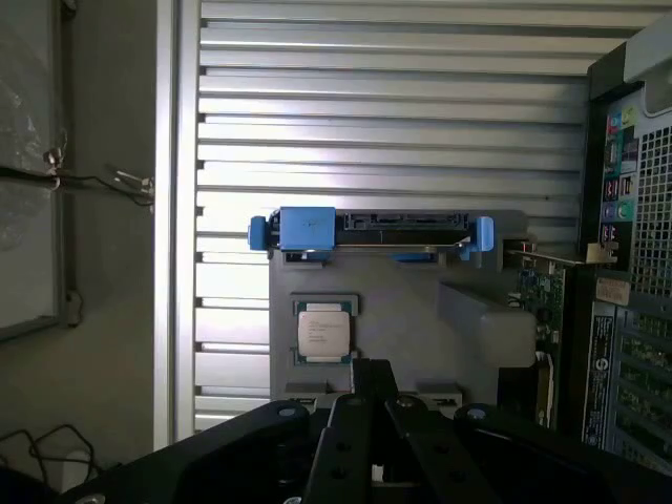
Which object lies further away from the lens, point (420, 411) or point (45, 335)?
Options: point (45, 335) | point (420, 411)
point (45, 335)

Which object lies further away from the lens, point (622, 394) or point (95, 240)?
Options: point (95, 240) | point (622, 394)
point (95, 240)

Which object lies further away from the lens, point (522, 176) or point (551, 391)?
Options: point (522, 176) | point (551, 391)
point (522, 176)

